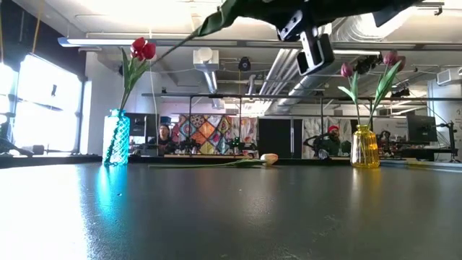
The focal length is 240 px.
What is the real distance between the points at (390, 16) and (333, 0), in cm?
9.2
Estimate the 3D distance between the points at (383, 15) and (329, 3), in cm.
9.5
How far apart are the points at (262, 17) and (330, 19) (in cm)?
10.5
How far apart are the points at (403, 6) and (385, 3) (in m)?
0.05
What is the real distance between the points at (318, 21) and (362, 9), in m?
0.05
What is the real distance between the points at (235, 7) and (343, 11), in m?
0.14
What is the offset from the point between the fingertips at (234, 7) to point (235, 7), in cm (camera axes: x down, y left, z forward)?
0.3, -0.2, -0.6
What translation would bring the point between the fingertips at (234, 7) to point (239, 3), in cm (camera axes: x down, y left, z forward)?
-0.3, -0.6, -0.3
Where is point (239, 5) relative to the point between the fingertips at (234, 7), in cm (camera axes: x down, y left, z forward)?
0.1, -0.6, -0.6
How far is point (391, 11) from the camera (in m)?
0.30
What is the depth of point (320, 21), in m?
0.32
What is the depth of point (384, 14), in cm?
31.3
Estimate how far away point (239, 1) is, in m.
0.27
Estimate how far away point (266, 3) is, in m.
0.27
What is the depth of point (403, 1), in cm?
32.1
